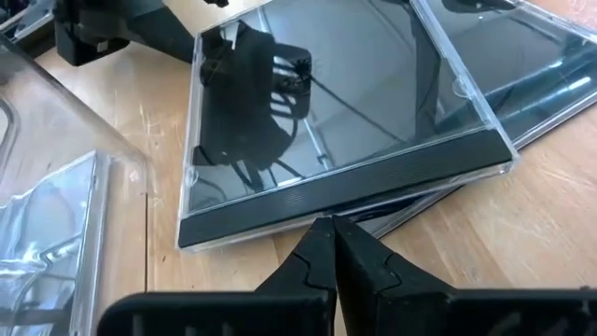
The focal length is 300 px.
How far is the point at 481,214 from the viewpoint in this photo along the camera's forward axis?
0.107 meters

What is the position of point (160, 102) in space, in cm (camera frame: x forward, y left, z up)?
(21.5, 10.0, 4.9)

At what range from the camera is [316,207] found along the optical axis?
4.66 inches

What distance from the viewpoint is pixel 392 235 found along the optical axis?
0.371 ft

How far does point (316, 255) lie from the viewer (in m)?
0.074

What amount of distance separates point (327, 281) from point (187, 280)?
9.8 cm

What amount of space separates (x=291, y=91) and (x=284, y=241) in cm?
8.3

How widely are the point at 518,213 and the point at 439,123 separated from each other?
4.3 centimetres

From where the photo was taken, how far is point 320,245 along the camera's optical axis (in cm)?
7.9

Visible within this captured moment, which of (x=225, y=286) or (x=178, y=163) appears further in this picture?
(x=178, y=163)

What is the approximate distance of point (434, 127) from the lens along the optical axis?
0.401 ft

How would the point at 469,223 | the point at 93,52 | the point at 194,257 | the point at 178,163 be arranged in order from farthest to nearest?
the point at 93,52
the point at 178,163
the point at 194,257
the point at 469,223

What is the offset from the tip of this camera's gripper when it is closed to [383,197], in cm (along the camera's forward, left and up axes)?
(0.2, -2.0, 0.9)

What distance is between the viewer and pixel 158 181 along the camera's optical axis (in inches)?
6.96

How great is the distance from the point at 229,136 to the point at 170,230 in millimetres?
58

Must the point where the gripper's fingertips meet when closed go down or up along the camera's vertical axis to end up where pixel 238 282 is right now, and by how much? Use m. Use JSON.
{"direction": "down", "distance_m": 0.028}

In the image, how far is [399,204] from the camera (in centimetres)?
11.5

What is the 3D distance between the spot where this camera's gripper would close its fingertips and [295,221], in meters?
0.017

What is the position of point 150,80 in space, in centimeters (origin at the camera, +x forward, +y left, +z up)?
(23.4, 11.7, 7.0)

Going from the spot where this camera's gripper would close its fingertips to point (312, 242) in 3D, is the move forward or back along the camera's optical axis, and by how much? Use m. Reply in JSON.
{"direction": "back", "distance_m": 0.028}

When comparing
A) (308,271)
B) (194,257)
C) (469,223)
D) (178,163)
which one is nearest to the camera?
(308,271)

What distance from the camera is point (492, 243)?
0.102 metres

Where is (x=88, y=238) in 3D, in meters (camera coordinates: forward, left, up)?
(0.170, 0.121, -0.038)

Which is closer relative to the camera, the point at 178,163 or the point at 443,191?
the point at 443,191

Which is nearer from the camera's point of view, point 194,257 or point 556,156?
point 556,156

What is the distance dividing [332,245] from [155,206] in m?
0.125

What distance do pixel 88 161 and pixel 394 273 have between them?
8.75 inches
